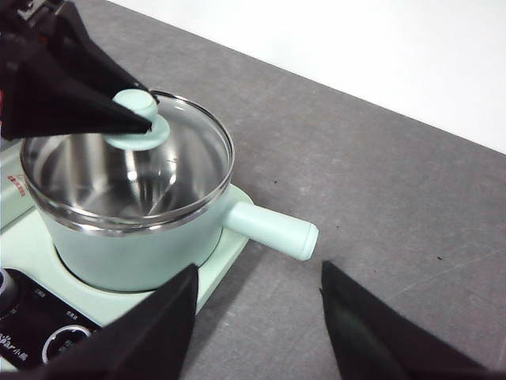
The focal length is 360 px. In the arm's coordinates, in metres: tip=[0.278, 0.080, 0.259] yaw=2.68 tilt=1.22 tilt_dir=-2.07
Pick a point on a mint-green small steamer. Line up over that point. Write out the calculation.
Mint-green small steamer: at (118, 245)
Spot straight below the gripper: below the picture
Offset right in the picture ≈ -0.087 m
Offset up in the picture ≈ 0.086 m
Picture right, in the arm's axes = (cos(yaw), sin(yaw)) = (cos(2.68), sin(2.68)) = (-0.895, 0.445)
Picture up, in the arm's axes = (-sin(yaw), cos(yaw)) = (-0.445, -0.895)
Move = offset right × picture right + offset up × picture up = -0.087 × (-0.895, 0.445) + 0.086 × (-0.445, -0.895) = (0.040, -0.116) m
New position = tip + move = (0.278, 0.080) + (0.040, -0.116) = (0.318, -0.036) m
Distance to move = √(0.040² + (-0.116)²) = 0.123 m
Lined up before moving (within 0.02 m)? 0.123 ≥ 0.02, so no
